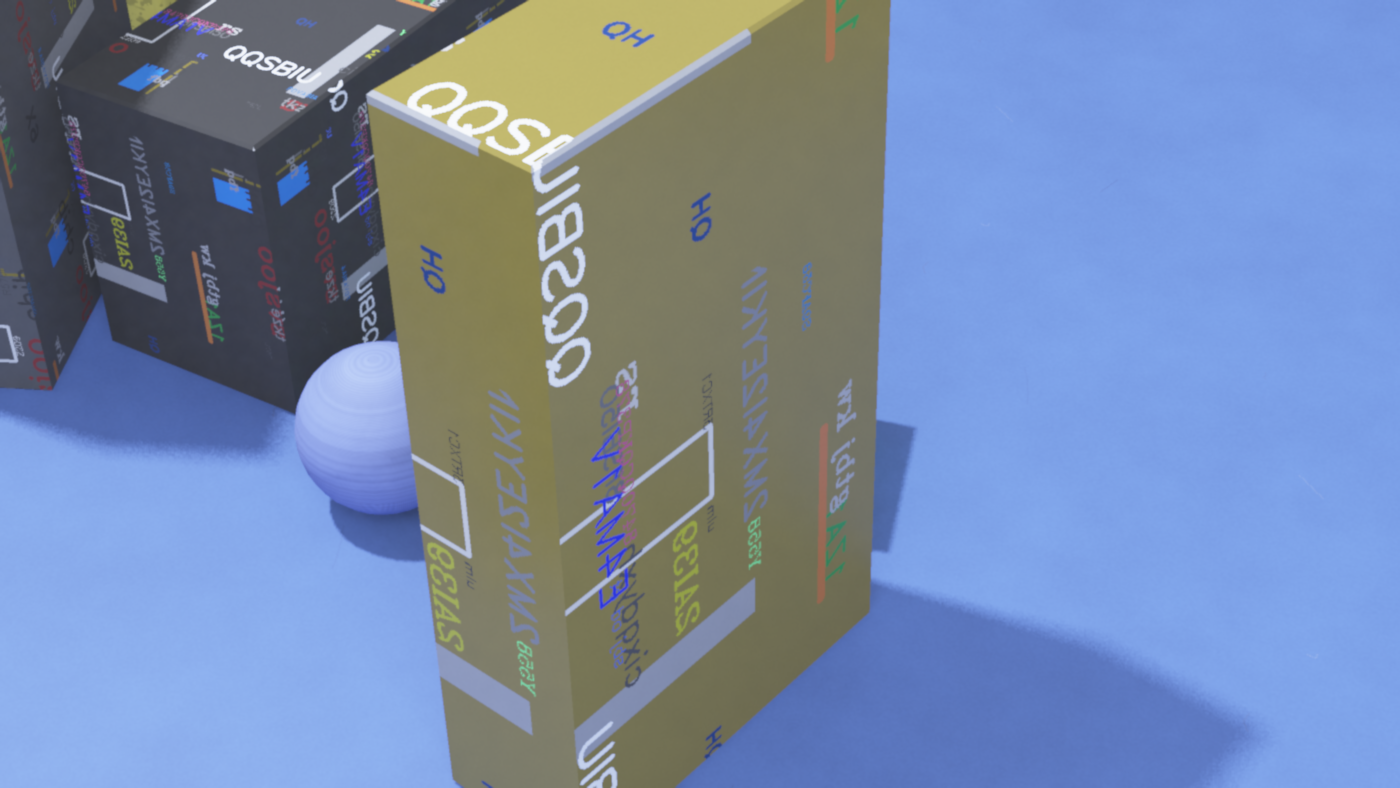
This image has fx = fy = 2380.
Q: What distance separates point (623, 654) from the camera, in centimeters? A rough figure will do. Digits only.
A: 45
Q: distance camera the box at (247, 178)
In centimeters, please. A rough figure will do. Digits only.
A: 54
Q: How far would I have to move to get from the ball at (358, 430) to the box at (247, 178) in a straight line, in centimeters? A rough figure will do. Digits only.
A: 6
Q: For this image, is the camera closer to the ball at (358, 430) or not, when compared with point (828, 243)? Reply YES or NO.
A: NO
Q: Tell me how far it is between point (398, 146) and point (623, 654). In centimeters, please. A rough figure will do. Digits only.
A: 11
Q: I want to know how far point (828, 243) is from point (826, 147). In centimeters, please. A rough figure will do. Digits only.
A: 2
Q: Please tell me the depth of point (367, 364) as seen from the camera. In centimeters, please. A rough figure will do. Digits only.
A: 53
